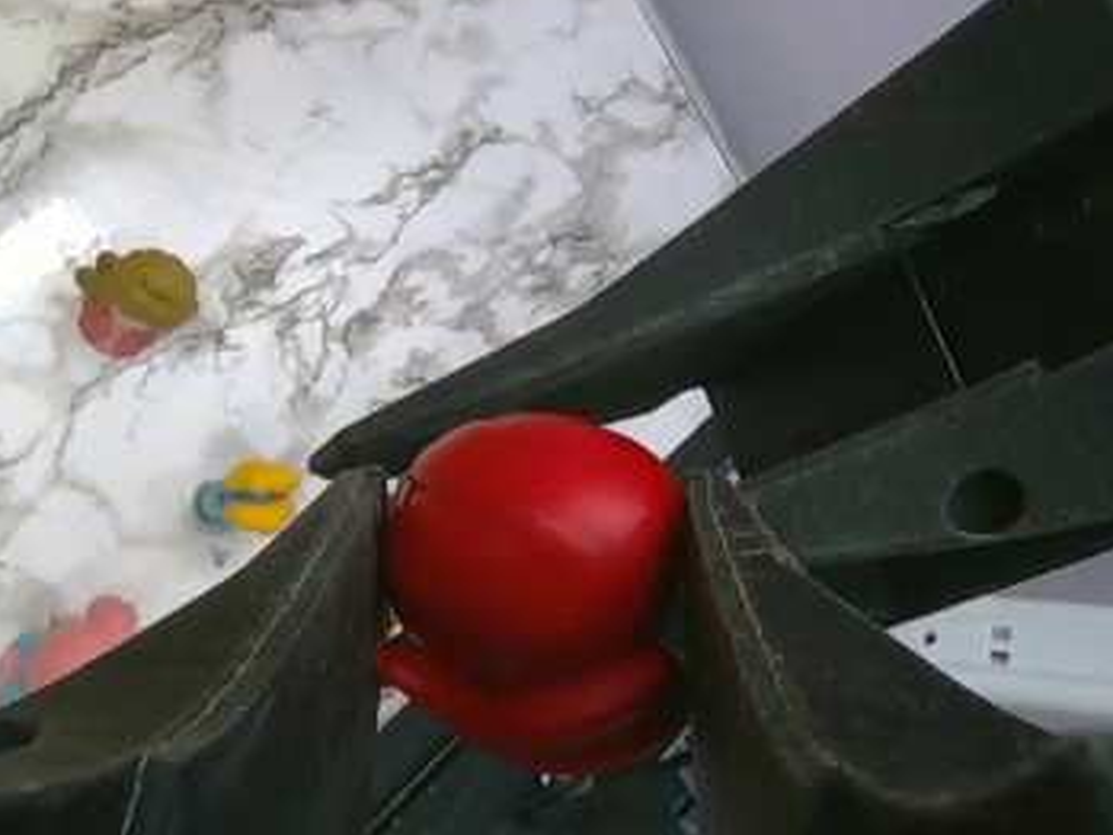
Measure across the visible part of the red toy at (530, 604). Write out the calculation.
Real span ~ 3.7 cm
Endpoints: (530, 414), (530, 766)
Apparent span = 766 - 414 = 352 px
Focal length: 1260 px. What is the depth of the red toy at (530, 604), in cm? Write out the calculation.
Depth = focal length * real span / apparent span = 1260 * 3.7 / 352 = 13.2 cm
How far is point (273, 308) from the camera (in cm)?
58.0
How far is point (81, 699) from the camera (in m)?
0.08
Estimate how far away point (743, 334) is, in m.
0.18
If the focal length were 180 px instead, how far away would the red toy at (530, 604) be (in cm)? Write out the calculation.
Depth = focal length * real span / apparent span = 180 * 3.7 / 352 = 1.9 cm
